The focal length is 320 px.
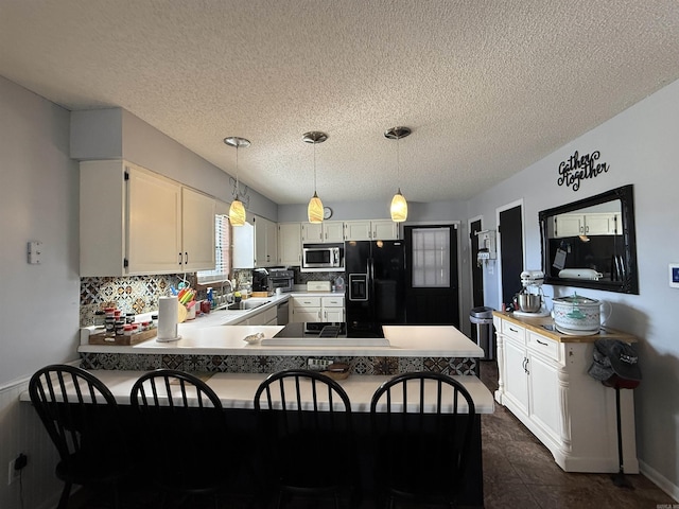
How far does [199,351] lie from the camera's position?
1927 mm

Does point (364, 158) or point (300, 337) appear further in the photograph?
point (364, 158)

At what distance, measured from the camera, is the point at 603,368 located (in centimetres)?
199

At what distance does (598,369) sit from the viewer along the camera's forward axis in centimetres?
200

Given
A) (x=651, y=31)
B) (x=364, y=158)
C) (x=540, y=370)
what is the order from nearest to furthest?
(x=651, y=31) < (x=540, y=370) < (x=364, y=158)

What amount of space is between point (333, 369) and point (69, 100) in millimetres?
2295

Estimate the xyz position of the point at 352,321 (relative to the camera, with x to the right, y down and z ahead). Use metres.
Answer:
(0.21, 1.05, 4.99)

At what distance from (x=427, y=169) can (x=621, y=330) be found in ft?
7.16

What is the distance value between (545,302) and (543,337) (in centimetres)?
85

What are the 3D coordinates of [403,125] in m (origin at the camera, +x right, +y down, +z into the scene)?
(0.48, -0.96, 2.38)

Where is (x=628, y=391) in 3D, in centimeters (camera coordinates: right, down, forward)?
(184, 87, 204)

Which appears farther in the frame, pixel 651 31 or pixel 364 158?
pixel 364 158

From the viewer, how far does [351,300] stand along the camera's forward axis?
498 centimetres

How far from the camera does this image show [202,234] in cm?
304

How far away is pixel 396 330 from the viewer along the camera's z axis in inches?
93.3

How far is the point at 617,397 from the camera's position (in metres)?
2.01

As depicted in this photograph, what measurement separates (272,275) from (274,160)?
2336 millimetres

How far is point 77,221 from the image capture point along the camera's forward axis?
211 cm

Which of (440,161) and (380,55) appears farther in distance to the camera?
(440,161)

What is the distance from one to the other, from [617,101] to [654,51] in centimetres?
54

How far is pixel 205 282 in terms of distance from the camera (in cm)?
360

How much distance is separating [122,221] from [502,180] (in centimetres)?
400

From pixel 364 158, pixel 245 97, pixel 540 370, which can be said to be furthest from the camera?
pixel 364 158
